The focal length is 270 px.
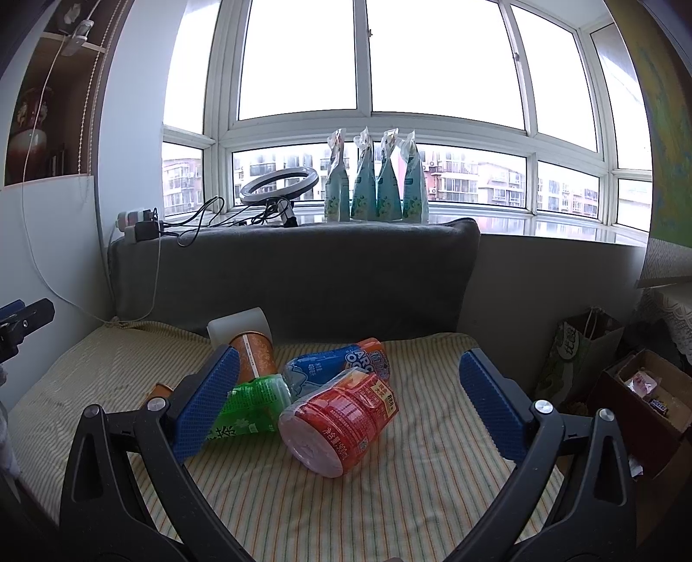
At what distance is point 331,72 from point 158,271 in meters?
1.161

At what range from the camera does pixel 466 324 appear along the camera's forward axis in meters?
0.499

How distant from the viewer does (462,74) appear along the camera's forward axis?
1002mm

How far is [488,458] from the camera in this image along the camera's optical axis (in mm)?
200

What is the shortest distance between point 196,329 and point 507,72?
179.2 centimetres

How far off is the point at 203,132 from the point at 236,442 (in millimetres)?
1330

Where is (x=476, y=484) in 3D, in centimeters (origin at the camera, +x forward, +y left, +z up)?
(17.3, -12.4, -20.3)

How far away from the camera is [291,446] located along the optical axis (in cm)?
21.9

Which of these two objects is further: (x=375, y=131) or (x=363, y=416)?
(x=375, y=131)

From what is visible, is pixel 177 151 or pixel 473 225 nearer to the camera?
pixel 473 225

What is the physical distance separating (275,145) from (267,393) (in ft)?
3.898

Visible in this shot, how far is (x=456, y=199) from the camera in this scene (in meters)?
1.225

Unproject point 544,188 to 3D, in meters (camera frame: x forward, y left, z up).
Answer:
(1.134, -1.099, 0.476)

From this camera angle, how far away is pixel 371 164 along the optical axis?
1.939 ft

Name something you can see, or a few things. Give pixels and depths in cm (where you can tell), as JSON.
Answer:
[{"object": "paper bag", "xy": [575, 354]}, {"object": "ring light", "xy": [279, 181]}, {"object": "green-label bottle", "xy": [255, 405], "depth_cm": 24.3}, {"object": "grey cushion", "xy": [299, 276], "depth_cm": 47.1}, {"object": "red-label bottle", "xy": [342, 421], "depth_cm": 19.8}, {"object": "blue-label bottle", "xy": [337, 363], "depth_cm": 31.0}]

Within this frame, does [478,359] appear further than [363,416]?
No

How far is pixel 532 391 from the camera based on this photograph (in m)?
0.557

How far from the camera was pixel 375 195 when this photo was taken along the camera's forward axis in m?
0.619
